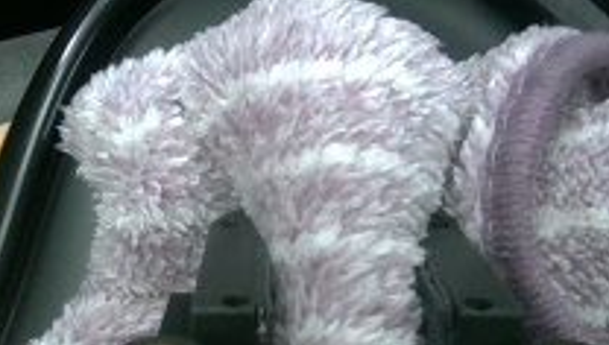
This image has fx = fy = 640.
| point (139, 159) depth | 0.117 meters. |
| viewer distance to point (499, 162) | 0.109 meters. |
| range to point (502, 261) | 0.107 meters. |
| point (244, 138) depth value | 0.107 meters. |
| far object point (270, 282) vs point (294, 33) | Point (294, 33). |
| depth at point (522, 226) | 0.106 meters. |
